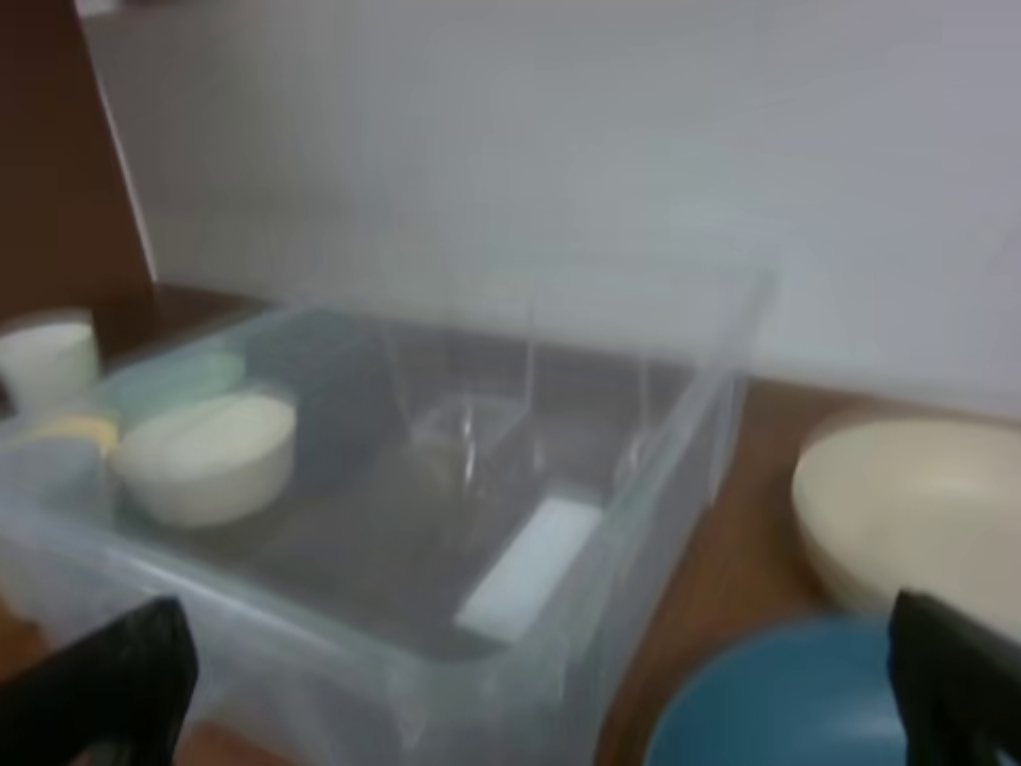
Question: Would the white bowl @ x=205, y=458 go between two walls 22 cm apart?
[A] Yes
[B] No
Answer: A

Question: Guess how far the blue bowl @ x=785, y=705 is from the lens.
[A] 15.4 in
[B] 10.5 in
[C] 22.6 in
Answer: B

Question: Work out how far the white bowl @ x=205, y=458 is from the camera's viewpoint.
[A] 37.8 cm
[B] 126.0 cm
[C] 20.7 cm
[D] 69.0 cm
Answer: A

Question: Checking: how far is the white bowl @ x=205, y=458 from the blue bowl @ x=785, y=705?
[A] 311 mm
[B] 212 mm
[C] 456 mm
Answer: A

